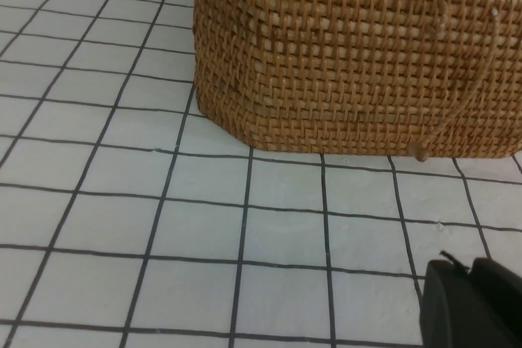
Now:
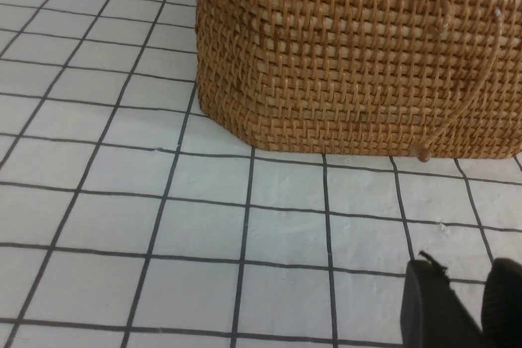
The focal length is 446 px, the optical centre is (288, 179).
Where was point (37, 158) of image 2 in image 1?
[36, 159]
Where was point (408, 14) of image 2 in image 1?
[405, 14]
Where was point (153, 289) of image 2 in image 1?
[151, 290]
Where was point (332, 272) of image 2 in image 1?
[330, 272]
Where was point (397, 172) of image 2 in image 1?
[395, 172]
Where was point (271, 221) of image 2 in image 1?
[269, 221]
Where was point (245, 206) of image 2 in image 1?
[243, 206]
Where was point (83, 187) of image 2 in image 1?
[82, 188]
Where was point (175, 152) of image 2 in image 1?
[173, 153]
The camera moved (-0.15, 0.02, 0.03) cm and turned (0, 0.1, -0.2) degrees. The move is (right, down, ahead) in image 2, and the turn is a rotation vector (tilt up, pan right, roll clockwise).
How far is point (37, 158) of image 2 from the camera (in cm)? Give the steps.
In image 1: (36, 159)
Lens distortion: small
Without the rotation = (36, 159) rotated by (0, -0.1, 0.2) degrees = (35, 158)
Parallax in x = 35 - 37 = -2 px, too small to triangulate
Estimated depth ≈ 27.2 cm
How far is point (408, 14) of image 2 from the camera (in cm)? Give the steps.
In image 1: (405, 14)
Lens distortion: small
Without the rotation = (405, 14) rotated by (0, -0.1, 0.2) degrees = (405, 14)
Parallax in x = 405 - 408 = -3 px, too small to triangulate
Estimated depth ≈ 24.5 cm
